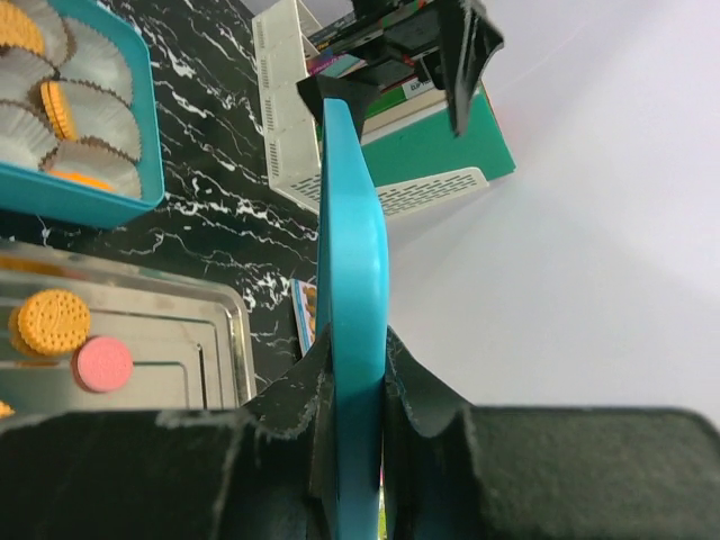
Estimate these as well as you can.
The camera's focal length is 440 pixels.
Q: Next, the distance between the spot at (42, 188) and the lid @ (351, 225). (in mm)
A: 312 millimeters
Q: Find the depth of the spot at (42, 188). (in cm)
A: 30 centimeters
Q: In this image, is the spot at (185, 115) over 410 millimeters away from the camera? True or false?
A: True
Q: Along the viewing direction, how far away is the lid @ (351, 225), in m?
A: 0.09 meters
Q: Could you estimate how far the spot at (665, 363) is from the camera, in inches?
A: 23 inches
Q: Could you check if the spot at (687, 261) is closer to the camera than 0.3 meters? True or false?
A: False
